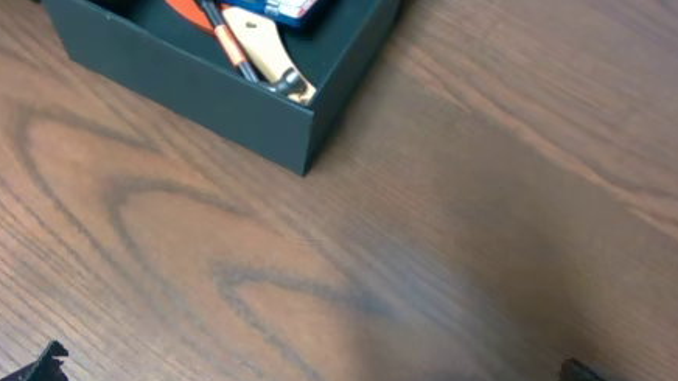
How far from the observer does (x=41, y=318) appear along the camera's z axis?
0.952ft

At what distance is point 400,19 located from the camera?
45.4 cm

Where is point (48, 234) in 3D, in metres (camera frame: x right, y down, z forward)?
(-0.188, 0.028, 0.314)

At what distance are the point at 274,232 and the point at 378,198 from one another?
0.263ft

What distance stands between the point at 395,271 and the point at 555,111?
20.6cm

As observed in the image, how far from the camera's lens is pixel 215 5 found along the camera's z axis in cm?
38.3

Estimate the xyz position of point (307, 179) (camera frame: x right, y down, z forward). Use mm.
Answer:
(-23, -7, 364)

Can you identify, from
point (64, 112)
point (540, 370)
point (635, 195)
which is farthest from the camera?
point (635, 195)

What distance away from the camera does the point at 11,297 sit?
29.3 centimetres

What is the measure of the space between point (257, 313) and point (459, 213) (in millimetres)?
162

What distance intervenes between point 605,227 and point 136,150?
35.0 cm

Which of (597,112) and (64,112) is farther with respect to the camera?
(597,112)

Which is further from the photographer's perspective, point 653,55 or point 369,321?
point 653,55

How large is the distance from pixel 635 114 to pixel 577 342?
217 mm

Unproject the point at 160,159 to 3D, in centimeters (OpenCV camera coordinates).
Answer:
(-12.7, -2.2, 35.3)

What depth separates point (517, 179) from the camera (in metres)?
0.39

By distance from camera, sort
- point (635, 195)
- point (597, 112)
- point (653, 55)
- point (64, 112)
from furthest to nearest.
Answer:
point (653, 55)
point (597, 112)
point (635, 195)
point (64, 112)

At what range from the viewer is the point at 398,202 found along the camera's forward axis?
368 mm

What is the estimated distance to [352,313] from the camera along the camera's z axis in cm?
32.4

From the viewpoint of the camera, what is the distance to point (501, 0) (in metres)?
0.49

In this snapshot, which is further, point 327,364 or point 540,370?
point 540,370

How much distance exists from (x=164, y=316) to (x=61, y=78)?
20.2 cm

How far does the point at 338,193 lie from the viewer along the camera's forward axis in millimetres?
364
